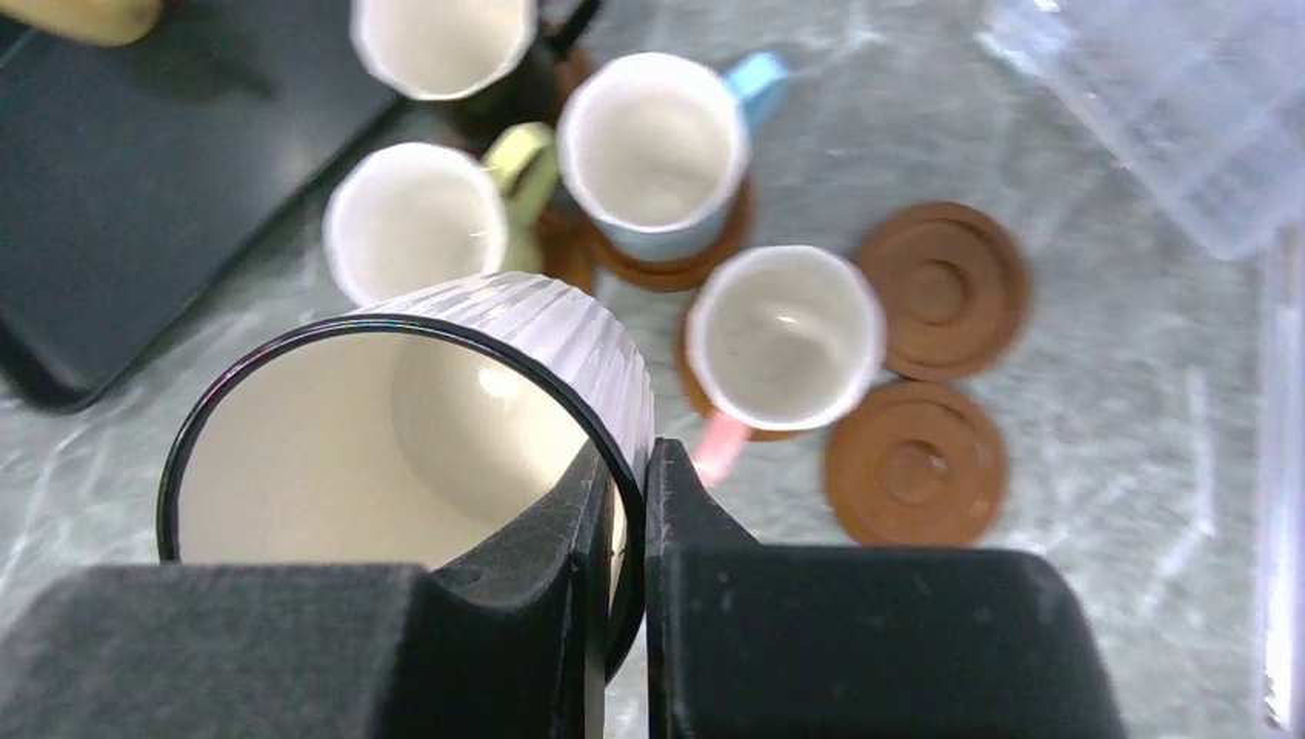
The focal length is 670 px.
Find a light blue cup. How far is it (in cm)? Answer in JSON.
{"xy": [659, 122], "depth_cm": 34.4}
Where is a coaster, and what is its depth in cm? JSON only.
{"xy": [917, 450], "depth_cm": 40.3}
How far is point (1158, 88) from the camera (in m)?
0.379
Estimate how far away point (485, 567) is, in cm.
7.7
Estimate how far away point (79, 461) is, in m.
0.435
